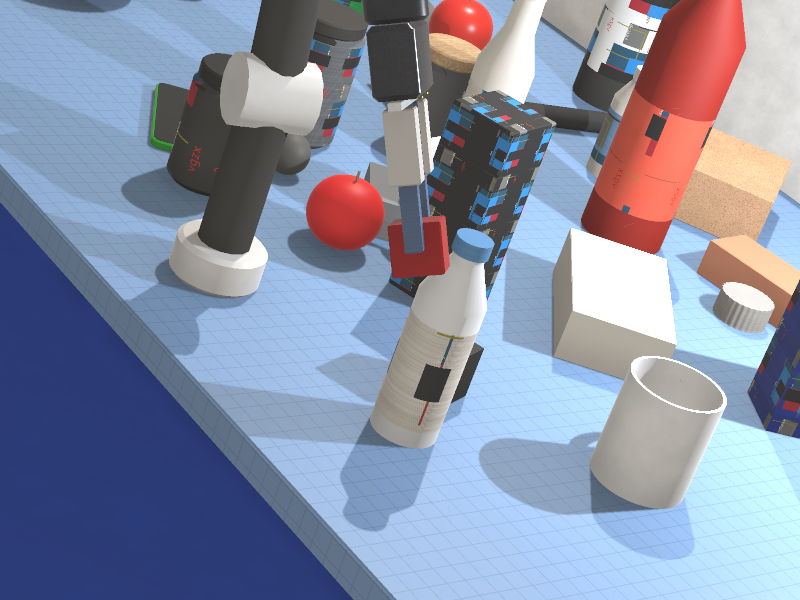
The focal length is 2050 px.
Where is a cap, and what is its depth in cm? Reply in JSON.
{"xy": [743, 307], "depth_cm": 200.3}
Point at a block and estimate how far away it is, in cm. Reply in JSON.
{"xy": [422, 260], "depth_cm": 139.9}
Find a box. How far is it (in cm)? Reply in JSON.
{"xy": [732, 187], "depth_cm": 218.8}
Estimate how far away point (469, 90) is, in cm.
204.7
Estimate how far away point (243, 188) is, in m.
1.692
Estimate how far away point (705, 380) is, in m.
1.670
